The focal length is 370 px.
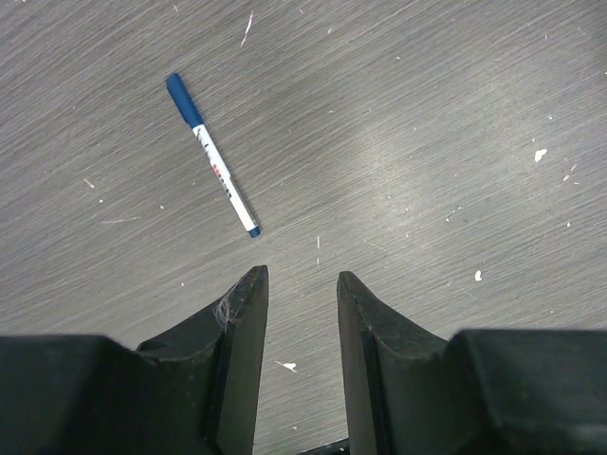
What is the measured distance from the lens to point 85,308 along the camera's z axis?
35.8 cm

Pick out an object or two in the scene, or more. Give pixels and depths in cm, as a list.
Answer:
- counter (447, 105): 27.7 cm

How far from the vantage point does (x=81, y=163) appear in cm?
31.6

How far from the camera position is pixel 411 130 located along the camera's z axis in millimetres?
285

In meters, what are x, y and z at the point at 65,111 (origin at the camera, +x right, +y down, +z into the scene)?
(-0.197, -0.098, 0.305)

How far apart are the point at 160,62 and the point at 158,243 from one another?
150 millimetres

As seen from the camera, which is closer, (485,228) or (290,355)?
(485,228)

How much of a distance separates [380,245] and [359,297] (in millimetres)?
208

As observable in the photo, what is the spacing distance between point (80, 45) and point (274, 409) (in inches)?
14.44

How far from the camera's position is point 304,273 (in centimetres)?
32.6

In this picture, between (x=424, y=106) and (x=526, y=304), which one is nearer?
(x=424, y=106)

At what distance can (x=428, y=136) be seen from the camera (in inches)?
11.21

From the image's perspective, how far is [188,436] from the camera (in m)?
0.060

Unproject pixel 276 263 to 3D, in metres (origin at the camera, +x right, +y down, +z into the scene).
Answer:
(-0.024, 0.030, 0.325)

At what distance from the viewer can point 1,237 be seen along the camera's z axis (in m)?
0.344

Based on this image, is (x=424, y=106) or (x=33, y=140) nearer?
(x=424, y=106)

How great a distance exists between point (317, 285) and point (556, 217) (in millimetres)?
201

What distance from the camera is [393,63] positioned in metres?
0.272
